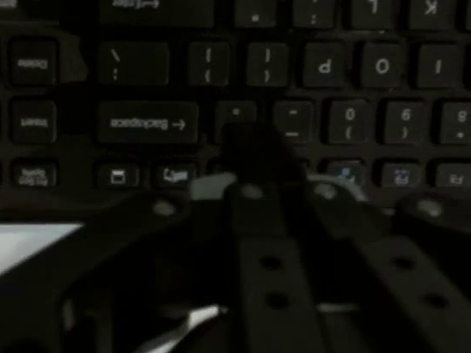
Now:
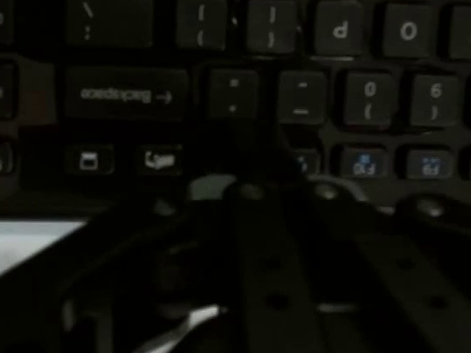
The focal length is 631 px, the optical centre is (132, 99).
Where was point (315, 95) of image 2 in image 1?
[304, 120]
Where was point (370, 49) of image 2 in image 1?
[350, 81]
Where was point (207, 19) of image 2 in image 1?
[213, 60]
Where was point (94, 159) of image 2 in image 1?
[122, 175]
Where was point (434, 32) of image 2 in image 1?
[404, 66]
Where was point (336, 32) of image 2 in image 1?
[321, 68]
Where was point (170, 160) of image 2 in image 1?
[184, 175]
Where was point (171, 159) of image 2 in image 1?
[185, 174]
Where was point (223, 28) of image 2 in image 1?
[226, 67]
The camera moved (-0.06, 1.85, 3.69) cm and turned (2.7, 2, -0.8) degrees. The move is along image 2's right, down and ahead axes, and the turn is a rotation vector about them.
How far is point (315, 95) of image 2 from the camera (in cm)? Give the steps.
Match in image 1: (304, 120)
Lens distortion: small
With the camera's turn undone = (304, 120) rotated by (-2.7, -2, 0.8) degrees = (280, 152)
Shift in y = 152 - 95 = 57 px
Pixels from centre = 152 - 99 = 53 px
Depth = (focal length * move down - pixels from centre * move ahead) / shift = (631 * 1.85 - 53 * 3.69) / 57 = (1167.35 - 195.57) / 57 = 971.78 / 57 = 17.0 cm
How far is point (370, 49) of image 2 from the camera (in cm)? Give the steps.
Match in image 1: (350, 81)
Lens distortion: small
With the camera's turn undone = (350, 81) rotated by (-2.7, -2, 0.8) degrees = (326, 114)
Shift in y = 114 - 49 = 65 px
Pixels from centre = 114 - 99 = 15 px
Depth = (focal length * move down - pixels from centre * move ahead) / shift = (631 * 1.85 - 15 * 3.69) / 65 = (1167.35 - 55.35) / 65 = 1112 / 65 = 17.1 cm
